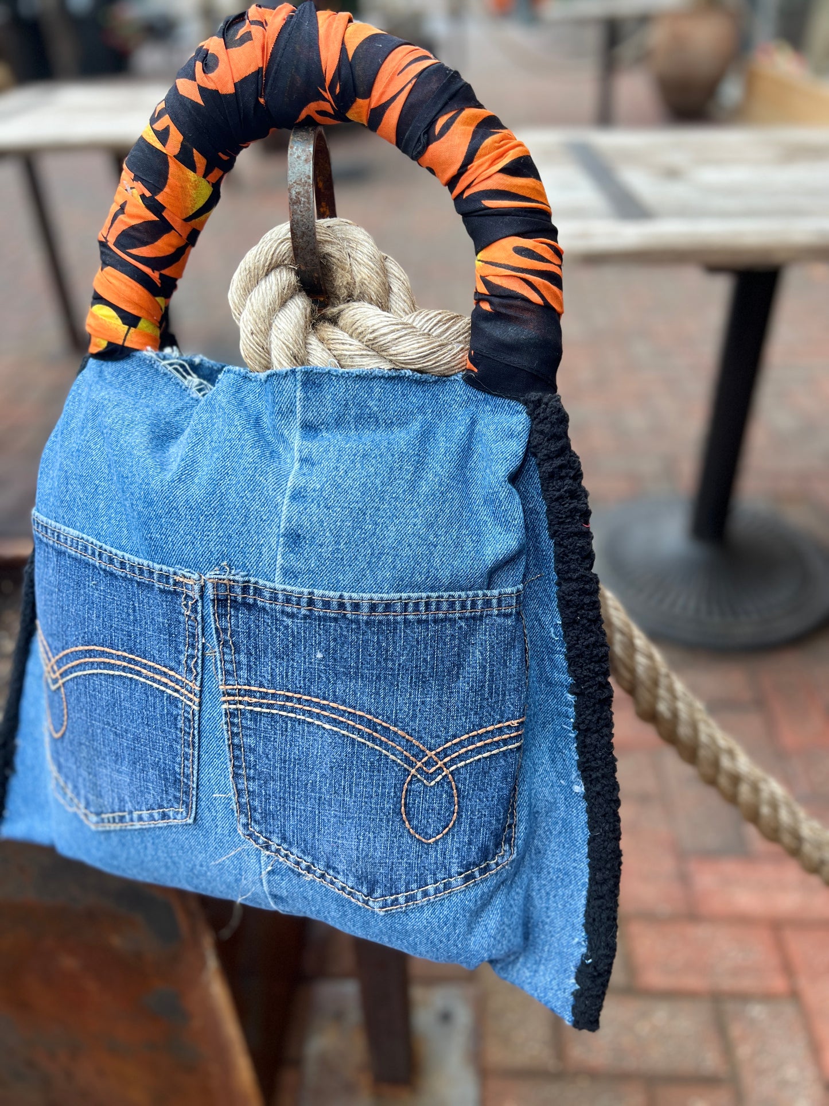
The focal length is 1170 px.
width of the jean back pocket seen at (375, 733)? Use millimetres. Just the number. 177
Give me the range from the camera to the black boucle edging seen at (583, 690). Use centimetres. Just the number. 58.5
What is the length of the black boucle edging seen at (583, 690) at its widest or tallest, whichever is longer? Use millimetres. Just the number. 314
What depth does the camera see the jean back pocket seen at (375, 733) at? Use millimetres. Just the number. 584
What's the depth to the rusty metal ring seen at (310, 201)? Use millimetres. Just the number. 563
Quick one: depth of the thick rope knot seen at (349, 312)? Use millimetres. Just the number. 590
